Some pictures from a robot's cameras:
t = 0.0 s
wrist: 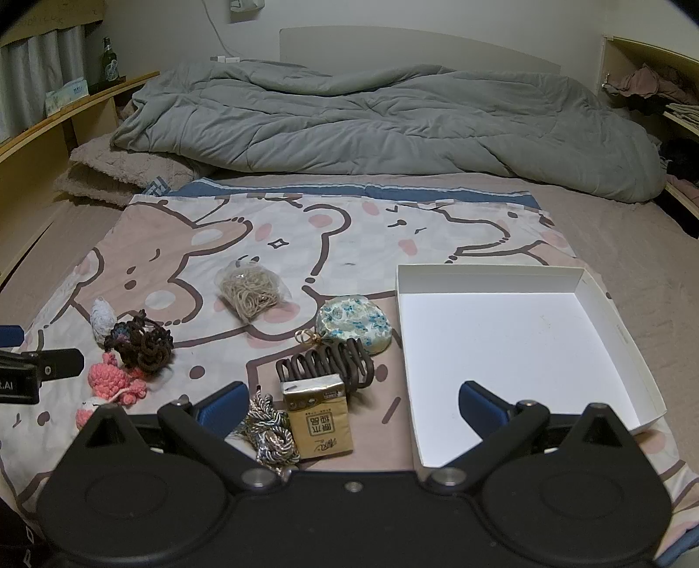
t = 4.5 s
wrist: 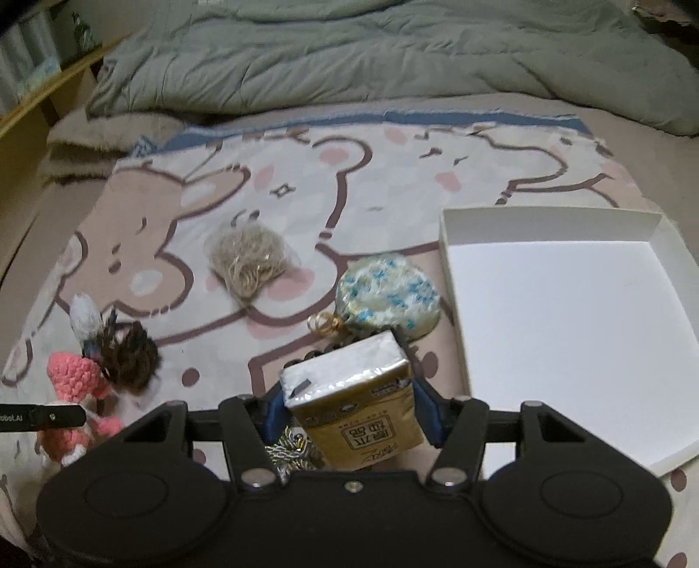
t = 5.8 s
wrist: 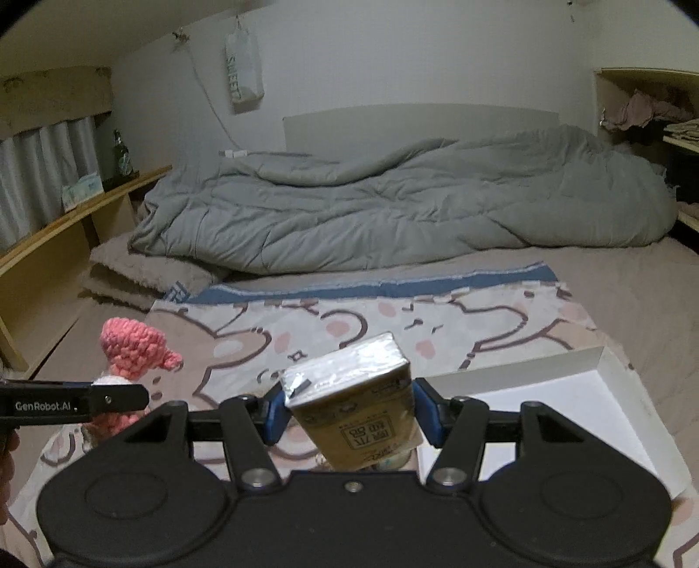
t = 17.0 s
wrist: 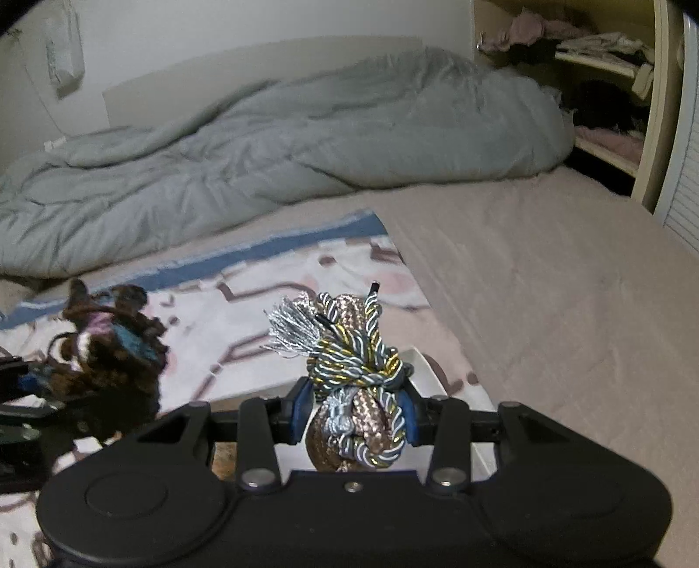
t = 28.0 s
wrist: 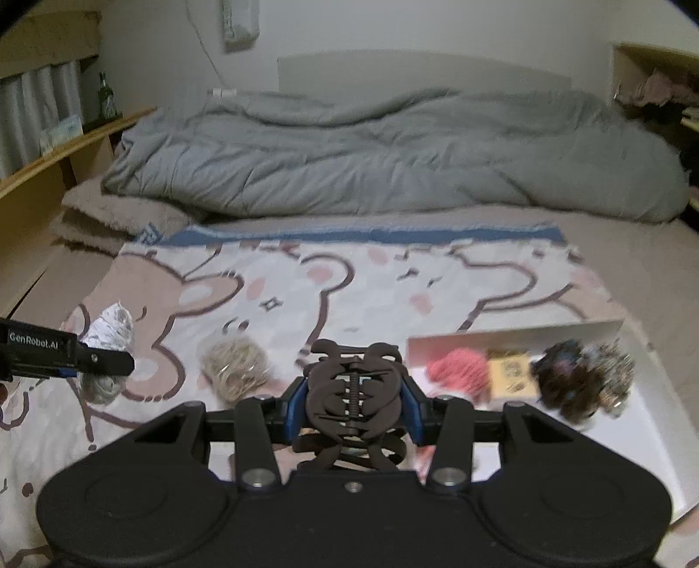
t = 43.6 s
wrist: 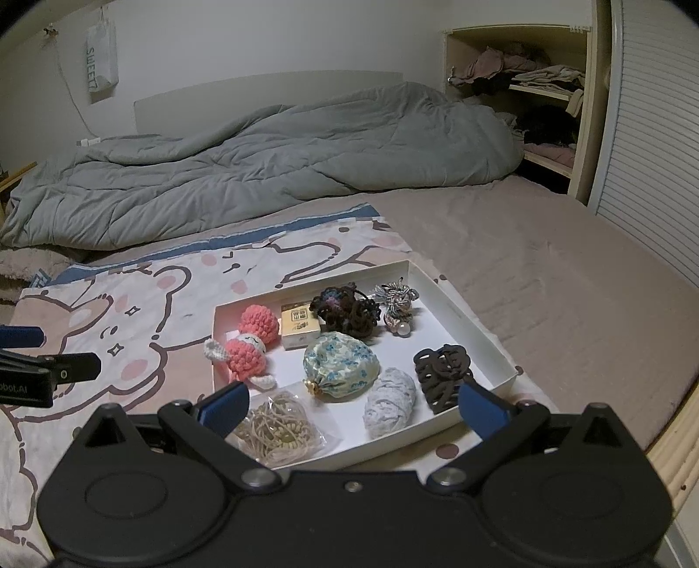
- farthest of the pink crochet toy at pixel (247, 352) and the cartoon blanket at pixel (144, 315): the cartoon blanket
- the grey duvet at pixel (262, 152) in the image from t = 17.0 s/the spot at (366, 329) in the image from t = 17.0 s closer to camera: the spot at (366, 329) in the image from t = 17.0 s
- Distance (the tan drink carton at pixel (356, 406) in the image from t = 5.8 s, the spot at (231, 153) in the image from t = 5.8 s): 119.7 cm
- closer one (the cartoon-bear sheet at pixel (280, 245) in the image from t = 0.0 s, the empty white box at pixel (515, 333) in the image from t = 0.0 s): the empty white box
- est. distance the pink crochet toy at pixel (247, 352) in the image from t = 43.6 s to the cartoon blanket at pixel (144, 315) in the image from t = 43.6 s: 28.5 cm
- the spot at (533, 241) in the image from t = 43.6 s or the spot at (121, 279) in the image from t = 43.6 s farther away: the spot at (533, 241) in the image from t = 43.6 s
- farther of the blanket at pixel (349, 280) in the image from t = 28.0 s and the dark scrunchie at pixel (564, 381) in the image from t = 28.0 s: the blanket
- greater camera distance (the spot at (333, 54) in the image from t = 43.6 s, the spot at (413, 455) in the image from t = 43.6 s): the spot at (333, 54) in the image from t = 43.6 s
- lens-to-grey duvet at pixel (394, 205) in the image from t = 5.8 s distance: 90.7 cm
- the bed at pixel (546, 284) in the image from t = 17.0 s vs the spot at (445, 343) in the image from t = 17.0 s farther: the bed at pixel (546, 284) in the image from t = 17.0 s
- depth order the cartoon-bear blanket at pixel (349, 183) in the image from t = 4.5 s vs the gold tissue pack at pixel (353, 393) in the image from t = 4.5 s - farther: the cartoon-bear blanket
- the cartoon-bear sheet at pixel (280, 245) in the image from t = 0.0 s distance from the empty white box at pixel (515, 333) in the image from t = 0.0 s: 39.3 cm
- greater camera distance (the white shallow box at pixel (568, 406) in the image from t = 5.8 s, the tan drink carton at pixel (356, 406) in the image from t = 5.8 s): the white shallow box
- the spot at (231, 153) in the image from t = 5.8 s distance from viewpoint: 104.7 cm
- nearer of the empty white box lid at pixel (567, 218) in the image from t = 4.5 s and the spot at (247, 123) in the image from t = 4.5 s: the empty white box lid at pixel (567, 218) in the image from t = 4.5 s
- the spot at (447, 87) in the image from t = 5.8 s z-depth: 103.3 cm
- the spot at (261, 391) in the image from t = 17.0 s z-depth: 26.2 cm
